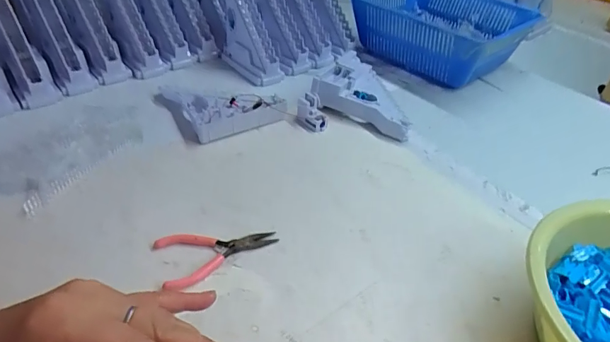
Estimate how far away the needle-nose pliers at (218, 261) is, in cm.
43.0
